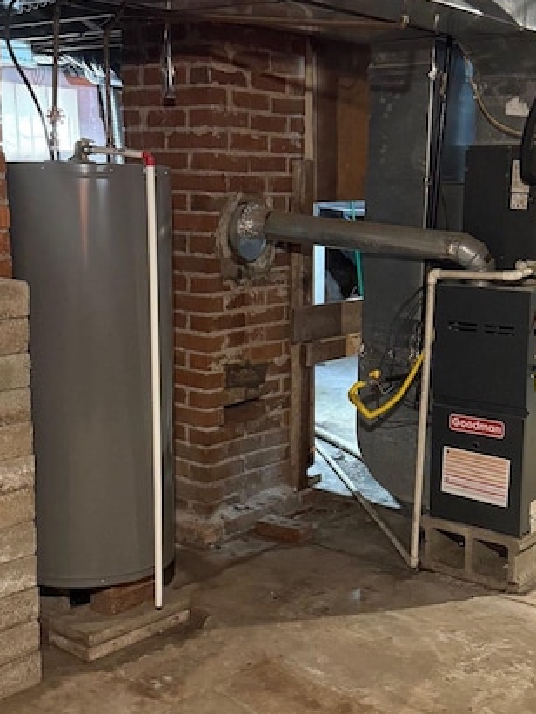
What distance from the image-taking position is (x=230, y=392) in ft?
12.7

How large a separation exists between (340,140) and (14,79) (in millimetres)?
4772

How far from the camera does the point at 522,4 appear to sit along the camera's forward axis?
3117 mm

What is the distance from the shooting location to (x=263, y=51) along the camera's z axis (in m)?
3.82

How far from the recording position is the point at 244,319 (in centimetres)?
389

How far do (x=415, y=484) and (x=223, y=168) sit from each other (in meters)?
1.34

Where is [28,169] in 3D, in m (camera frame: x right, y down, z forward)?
(-0.64, -0.50, 2.77)

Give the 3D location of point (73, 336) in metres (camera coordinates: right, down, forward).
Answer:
(-0.54, -0.05, 2.84)

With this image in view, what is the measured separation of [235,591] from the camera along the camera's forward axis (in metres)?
3.35

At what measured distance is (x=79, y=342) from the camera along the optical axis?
9.32ft

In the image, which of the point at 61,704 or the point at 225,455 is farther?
the point at 225,455

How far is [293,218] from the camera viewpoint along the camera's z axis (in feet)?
12.2

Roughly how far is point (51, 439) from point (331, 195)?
1.83 m

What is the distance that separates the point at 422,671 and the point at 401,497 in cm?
109

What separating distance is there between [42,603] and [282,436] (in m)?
1.36

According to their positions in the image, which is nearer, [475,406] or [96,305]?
[96,305]

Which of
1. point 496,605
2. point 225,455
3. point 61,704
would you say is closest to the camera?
point 61,704

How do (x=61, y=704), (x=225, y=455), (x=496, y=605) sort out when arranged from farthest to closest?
(x=225, y=455) > (x=496, y=605) > (x=61, y=704)

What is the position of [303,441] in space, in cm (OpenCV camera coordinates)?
(15, 35, 423)

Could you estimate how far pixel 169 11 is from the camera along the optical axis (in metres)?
3.14

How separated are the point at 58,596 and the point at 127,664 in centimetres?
39

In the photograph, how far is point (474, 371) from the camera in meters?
3.38

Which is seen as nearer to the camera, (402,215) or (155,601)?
(155,601)
